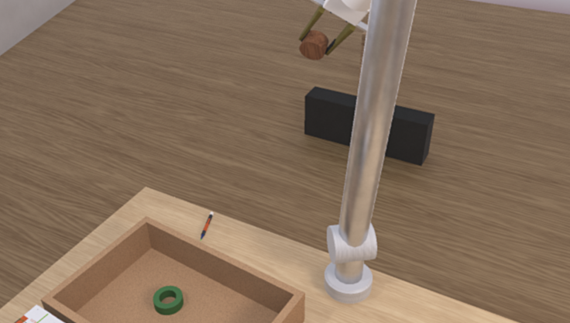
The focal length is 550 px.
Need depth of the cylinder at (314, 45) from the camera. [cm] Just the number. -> 112.1
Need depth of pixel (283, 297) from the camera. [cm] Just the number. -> 98.1
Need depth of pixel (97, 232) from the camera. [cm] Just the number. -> 119.9
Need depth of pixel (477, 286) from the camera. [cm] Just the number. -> 218.1
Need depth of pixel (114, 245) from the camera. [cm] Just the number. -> 106.0
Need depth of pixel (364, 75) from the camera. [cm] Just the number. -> 72.9
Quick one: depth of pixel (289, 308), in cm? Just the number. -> 93.4
